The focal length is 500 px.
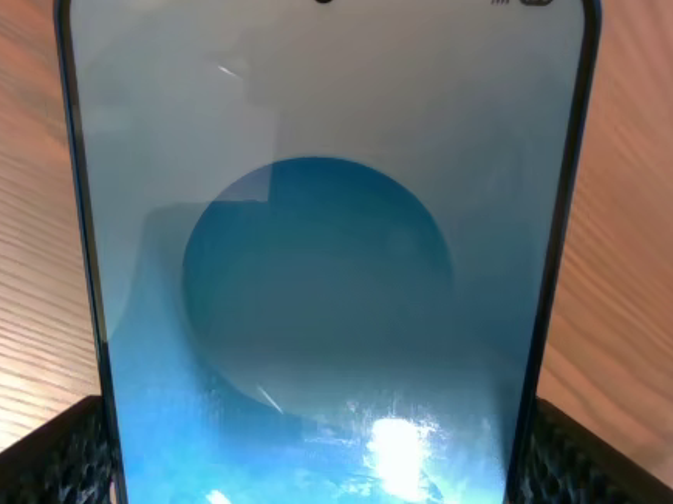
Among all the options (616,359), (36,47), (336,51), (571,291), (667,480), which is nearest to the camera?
(336,51)

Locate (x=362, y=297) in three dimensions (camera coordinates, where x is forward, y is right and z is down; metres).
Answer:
(0.082, 0.004, 0.007)

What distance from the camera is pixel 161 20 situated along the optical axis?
6.8cm

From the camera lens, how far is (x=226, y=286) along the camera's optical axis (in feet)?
0.264

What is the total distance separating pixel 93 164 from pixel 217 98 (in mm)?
22

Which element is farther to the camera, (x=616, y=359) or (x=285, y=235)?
(x=616, y=359)

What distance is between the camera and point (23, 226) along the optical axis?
0.545 feet

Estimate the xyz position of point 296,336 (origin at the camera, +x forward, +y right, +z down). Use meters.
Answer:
(0.083, -0.007, 0.014)

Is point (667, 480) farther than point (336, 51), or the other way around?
point (667, 480)

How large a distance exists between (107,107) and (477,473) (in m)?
0.088

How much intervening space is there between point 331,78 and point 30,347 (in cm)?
16.7

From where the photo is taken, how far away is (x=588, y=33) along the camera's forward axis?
0.069 meters

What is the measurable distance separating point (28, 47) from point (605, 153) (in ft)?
0.936

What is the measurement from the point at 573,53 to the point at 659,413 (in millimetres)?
463

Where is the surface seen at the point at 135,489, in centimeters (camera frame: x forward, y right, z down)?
(9.2, -3.8, 4.4)

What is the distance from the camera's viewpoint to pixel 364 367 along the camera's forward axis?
0.086 m

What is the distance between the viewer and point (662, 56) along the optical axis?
286mm

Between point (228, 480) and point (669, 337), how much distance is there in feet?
1.347

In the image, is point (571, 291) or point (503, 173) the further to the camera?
point (571, 291)

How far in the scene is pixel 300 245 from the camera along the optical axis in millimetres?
79

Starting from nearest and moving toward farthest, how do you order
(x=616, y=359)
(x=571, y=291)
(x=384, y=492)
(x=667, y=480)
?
1. (x=384, y=492)
2. (x=571, y=291)
3. (x=616, y=359)
4. (x=667, y=480)

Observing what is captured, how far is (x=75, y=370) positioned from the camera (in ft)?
0.623

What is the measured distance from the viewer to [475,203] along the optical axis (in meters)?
0.077
